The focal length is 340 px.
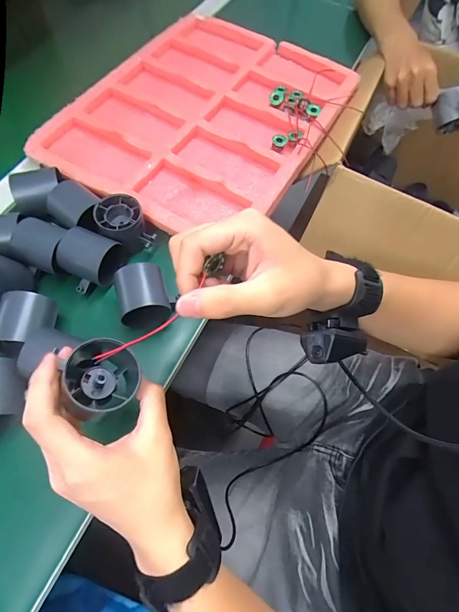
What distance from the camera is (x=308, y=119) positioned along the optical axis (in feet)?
1.678

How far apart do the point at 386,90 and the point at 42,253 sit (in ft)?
2.043

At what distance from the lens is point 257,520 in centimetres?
44.9

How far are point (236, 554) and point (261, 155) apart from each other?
0.527 meters

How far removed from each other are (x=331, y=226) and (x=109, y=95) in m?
0.406

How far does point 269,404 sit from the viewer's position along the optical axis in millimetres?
505

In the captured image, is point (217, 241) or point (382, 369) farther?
point (382, 369)

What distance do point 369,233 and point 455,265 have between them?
0.120m

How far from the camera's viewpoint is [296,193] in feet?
2.702

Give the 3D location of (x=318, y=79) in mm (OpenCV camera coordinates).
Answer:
(154, -393, 587)

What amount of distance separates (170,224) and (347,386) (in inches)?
12.32

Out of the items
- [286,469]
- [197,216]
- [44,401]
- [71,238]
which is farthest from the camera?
[286,469]

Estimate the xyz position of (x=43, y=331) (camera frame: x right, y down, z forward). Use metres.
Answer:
(-0.185, 0.025, 0.338)

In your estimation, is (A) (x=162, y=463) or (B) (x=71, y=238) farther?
(B) (x=71, y=238)

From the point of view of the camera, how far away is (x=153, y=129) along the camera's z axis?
1.641 ft

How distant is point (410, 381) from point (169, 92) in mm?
559

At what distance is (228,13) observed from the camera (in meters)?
1.147

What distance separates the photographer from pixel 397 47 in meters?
0.652

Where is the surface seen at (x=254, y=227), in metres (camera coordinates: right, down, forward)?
(0.017, -0.054, 0.232)

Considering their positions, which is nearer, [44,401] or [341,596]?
[44,401]

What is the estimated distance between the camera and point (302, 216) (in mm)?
864

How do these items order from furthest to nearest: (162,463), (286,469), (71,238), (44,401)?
1. (286,469)
2. (71,238)
3. (162,463)
4. (44,401)

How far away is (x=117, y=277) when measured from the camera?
373mm
